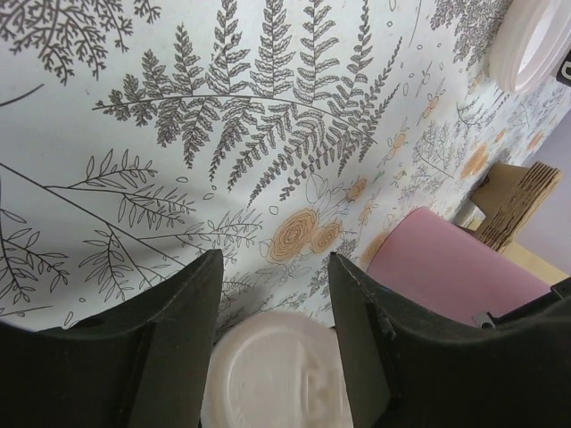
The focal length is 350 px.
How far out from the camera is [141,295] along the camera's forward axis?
0.093 metres

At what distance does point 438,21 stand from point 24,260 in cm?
21.6

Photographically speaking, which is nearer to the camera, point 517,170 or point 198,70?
point 198,70

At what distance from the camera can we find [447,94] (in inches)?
9.67

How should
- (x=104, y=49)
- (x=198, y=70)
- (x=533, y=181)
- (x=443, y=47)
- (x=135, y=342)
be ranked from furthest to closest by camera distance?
(x=533, y=181) → (x=443, y=47) → (x=198, y=70) → (x=104, y=49) → (x=135, y=342)

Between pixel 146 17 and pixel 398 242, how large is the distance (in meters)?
0.298

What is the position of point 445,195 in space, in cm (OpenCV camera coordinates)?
(19.1, -2.5, 39.7)

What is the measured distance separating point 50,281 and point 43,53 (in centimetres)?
7.4

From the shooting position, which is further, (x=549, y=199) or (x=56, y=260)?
(x=549, y=199)

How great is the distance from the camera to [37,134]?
0.090m

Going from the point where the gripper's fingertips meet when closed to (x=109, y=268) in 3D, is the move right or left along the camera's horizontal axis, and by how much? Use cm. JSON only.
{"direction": "left", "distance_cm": 6.3}

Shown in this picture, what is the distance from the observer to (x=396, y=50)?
0.174 metres

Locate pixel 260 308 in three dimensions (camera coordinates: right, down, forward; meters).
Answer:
(-0.013, 0.062, 0.239)

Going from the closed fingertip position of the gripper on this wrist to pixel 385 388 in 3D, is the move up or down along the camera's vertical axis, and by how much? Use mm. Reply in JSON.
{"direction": "down", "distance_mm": 17}

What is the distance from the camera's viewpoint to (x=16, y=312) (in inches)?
4.55

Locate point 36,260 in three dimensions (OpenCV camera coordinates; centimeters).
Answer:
(-7.7, 1.4, 11.0)

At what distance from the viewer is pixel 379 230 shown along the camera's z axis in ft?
1.027

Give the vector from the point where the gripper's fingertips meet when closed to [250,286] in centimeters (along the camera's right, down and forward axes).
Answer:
(-1.6, 2.4, 6.4)

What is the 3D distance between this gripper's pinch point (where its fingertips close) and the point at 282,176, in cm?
4.4

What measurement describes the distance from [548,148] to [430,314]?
0.804 metres

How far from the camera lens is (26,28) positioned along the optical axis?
0.077 m

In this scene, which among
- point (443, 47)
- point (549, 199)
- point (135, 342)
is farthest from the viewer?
point (549, 199)

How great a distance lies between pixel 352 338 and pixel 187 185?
81mm

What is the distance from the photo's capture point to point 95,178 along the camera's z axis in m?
0.108

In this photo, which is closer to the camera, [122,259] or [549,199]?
[122,259]

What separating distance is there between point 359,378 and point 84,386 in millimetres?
71

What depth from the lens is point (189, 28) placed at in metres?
0.100
